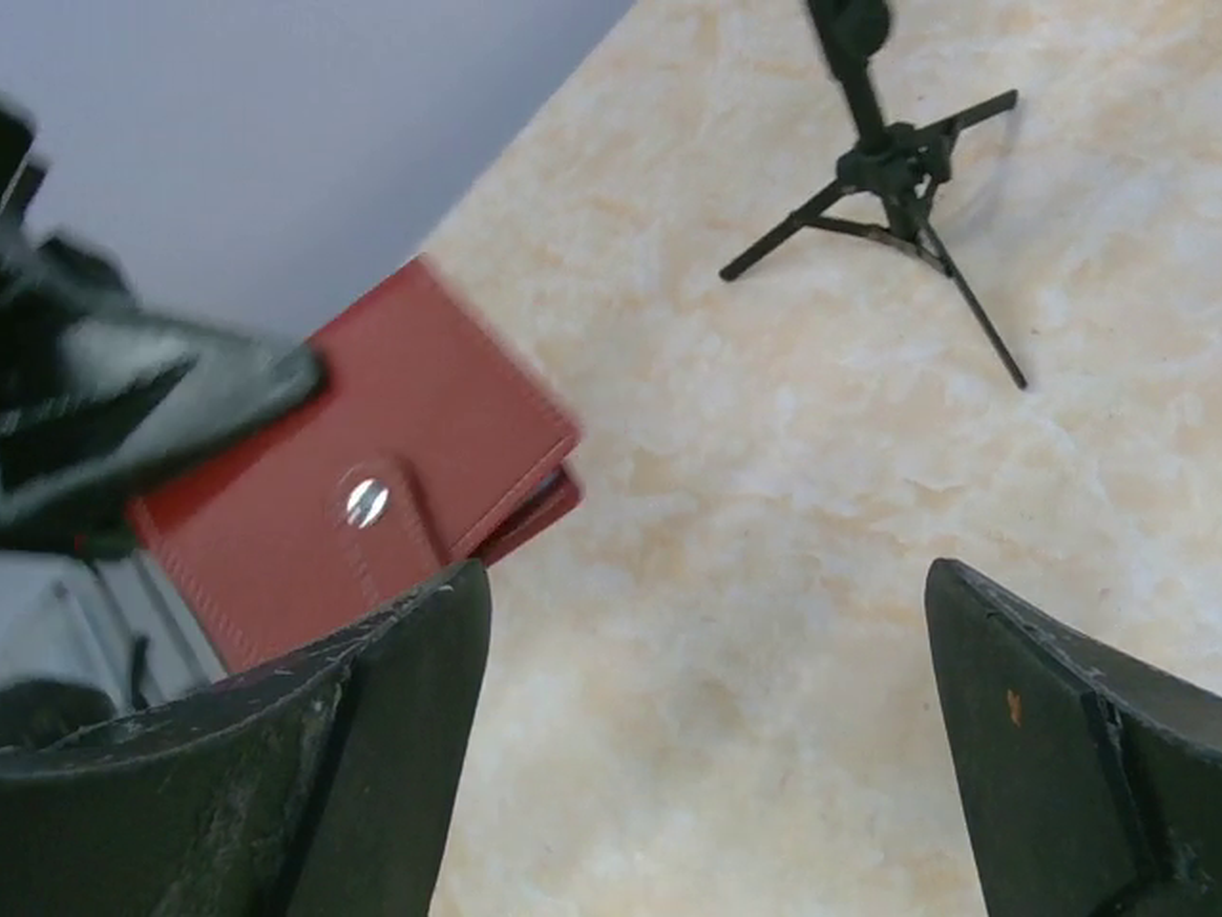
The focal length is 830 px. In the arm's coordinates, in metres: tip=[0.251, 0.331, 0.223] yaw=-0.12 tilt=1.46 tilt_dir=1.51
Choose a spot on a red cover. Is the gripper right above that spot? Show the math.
Red cover: at (424, 449)
Going straight down, the gripper lands at: (943, 797)
Gap right in the picture ≈ -0.081 m
Gap up in the picture ≈ 0.052 m
Picture right, in the arm's axes = (cos(yaw), sin(yaw)) = (cos(-0.12), sin(-0.12)) = (0.993, -0.120)
Picture up, in the arm's axes = (-sin(yaw), cos(yaw)) = (0.120, 0.993)
Move = gap right × picture right + gap up × picture up = -0.081 × (0.993, -0.120) + 0.052 × (0.120, 0.993) = (-0.074, 0.061) m
New position = tip + move = (0.251, 0.331) + (-0.074, 0.061) = (0.177, 0.392) m
Distance to move = √((-0.074)² + 0.061²) = 0.096 m
Lined up (within 0.02 m)? 0.096 ≥ 0.02, so no
